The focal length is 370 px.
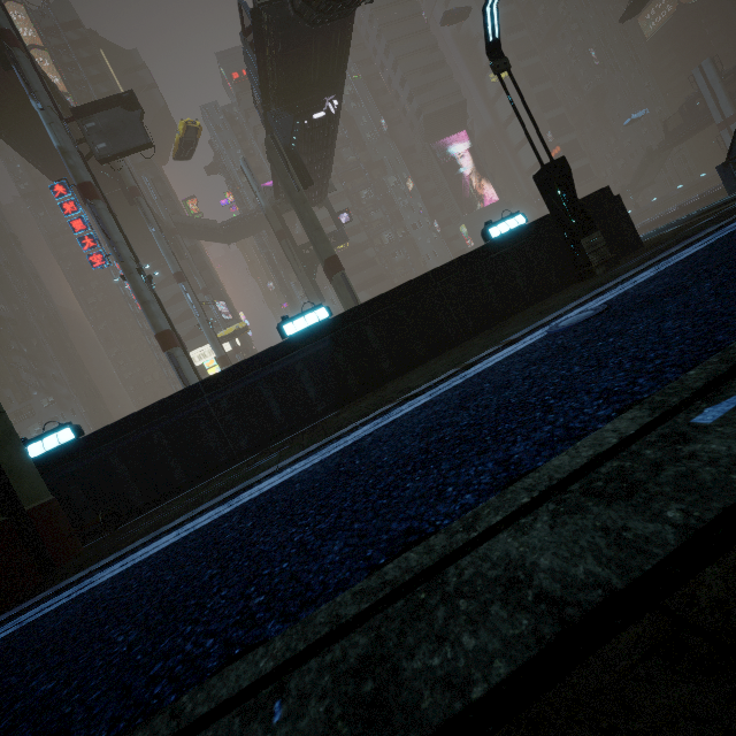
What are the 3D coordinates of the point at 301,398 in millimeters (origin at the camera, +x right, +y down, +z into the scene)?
(-1494, 688, 8312)

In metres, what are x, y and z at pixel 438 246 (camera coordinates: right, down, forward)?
(12.97, -22.25, 67.50)

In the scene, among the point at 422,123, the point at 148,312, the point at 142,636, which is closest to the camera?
the point at 142,636

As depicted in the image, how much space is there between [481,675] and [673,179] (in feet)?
364

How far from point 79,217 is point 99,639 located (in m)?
25.0

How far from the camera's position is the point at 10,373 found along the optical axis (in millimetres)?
53406

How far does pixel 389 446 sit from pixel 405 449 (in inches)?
13.3

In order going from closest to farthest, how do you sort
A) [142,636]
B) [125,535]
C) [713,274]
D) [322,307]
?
[142,636]
[713,274]
[125,535]
[322,307]

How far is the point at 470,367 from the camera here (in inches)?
216

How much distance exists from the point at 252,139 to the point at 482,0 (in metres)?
60.8

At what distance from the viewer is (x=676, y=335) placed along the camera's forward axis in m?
2.51

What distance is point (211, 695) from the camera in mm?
1336

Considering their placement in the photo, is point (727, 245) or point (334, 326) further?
point (334, 326)

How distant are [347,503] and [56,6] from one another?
92455mm

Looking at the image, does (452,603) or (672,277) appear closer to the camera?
(452,603)

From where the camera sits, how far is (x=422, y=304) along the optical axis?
8961mm

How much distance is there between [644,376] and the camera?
2.13 m

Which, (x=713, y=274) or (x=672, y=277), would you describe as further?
(x=672, y=277)

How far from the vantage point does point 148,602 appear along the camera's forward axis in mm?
2564

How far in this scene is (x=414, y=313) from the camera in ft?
29.2

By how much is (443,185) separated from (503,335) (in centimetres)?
6969

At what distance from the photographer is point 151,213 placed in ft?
117

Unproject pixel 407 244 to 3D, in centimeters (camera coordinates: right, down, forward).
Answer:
(757, -2360, 7025)
